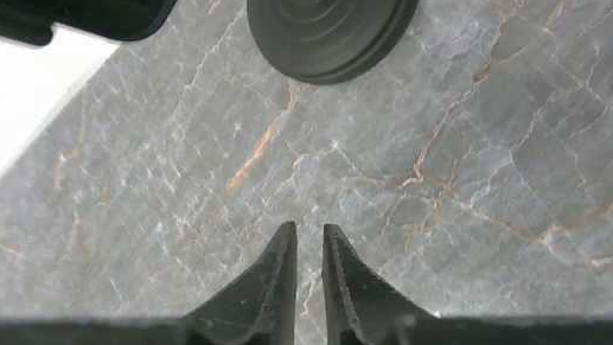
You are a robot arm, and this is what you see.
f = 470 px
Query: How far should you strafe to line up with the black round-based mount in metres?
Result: 0.008 to the right
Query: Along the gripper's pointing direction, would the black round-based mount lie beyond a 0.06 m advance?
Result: Yes
